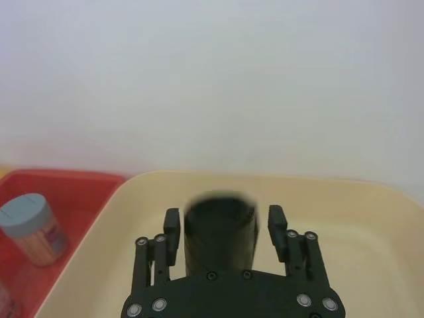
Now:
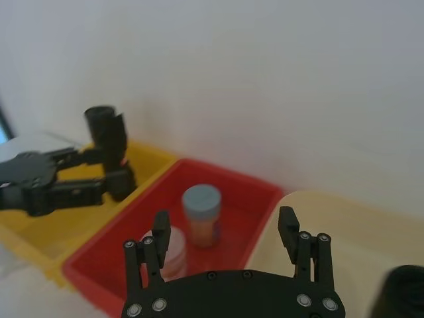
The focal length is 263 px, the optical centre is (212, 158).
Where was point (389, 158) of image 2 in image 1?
[204, 122]
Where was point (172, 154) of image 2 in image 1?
[0, 168]
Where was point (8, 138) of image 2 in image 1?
out of view
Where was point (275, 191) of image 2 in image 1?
[117, 180]
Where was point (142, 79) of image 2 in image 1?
out of view
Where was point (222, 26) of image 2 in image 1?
out of view
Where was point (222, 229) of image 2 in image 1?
[72, 236]
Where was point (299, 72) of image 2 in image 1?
[91, 50]
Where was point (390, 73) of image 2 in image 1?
[170, 37]
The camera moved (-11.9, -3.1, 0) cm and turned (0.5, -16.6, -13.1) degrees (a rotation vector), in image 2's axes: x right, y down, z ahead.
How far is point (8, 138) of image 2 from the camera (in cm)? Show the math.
Match in image 1: out of view, so can't triangulate
Depth ≈ 77.1 cm
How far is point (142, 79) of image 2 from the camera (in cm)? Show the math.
Match in image 1: out of view, so can't triangulate
Depth ≈ 42.2 cm
